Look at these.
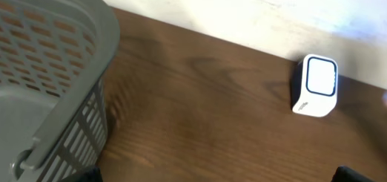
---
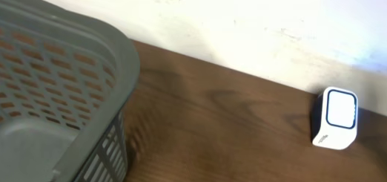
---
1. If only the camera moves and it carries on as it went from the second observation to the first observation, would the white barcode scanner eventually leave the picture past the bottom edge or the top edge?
the top edge
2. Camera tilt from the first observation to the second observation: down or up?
up
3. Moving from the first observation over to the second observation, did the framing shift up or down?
up
